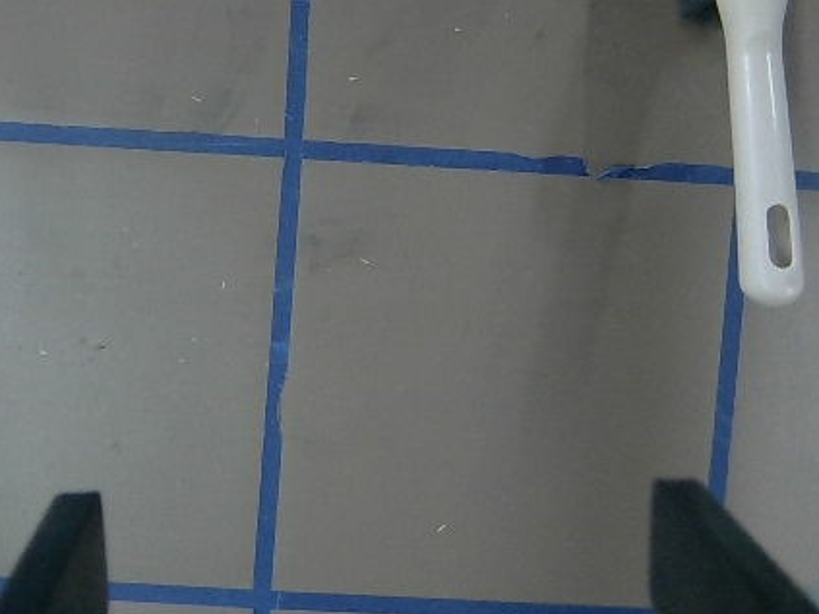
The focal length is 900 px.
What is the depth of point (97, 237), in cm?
46.5
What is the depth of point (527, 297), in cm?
47.2
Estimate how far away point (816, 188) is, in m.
0.472
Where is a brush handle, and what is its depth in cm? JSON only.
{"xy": [767, 210], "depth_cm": 39.4}
